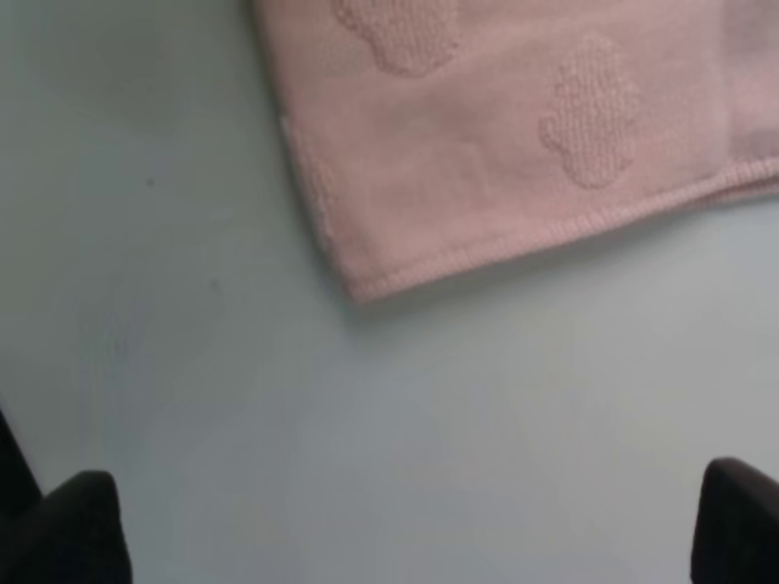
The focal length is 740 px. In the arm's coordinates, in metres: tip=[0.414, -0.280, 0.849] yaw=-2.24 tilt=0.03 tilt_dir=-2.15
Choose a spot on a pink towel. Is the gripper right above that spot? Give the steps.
Pink towel: at (466, 134)
Spot straight below the gripper: (381, 284)
Error right in the picture ≈ 0.022 m
Error up in the picture ≈ 0.039 m
Picture right, in the arm's axes = (cos(yaw), sin(yaw)) = (cos(-2.24), sin(-2.24)) = (-0.620, -0.784)
Picture up, in the arm's axes = (-sin(yaw), cos(yaw)) = (0.784, -0.620)
Move = error right * picture right + error up * picture up = 0.022 * (-0.620, -0.784) + 0.039 * (0.784, -0.620) = (0.017, -0.041) m
Goal = tip + move = (0.414, -0.280) + (0.017, -0.041) = (0.431, -0.321) m
Distance to move = sqrt(0.017^2 + (-0.041)^2) = 0.044 m
Lined up (within 0.02 m)? 0.044 >= 0.02, so no
